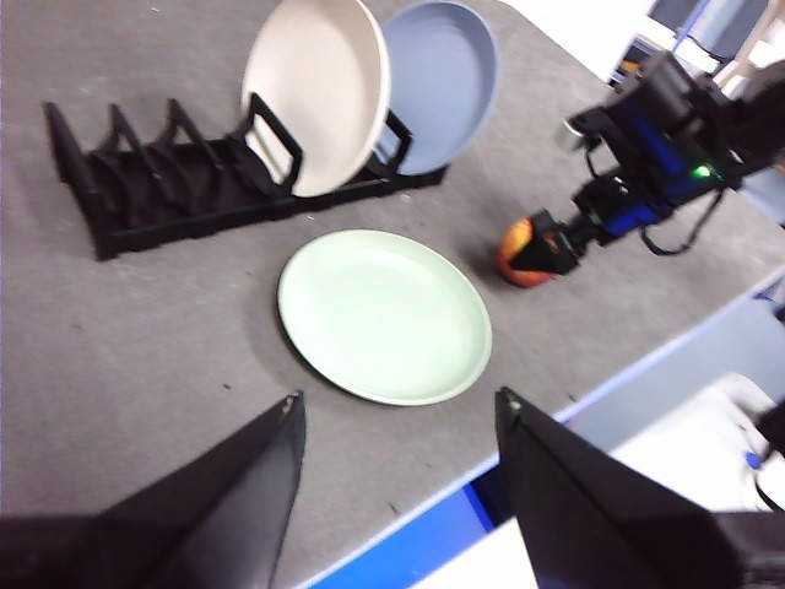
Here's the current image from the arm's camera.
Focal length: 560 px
To bring the tool in line with the plate at (384, 315), nudge it left.
Along the gripper's pointing direction, the plate at (384, 315) lies ahead of the fingertips by 0.385 m.
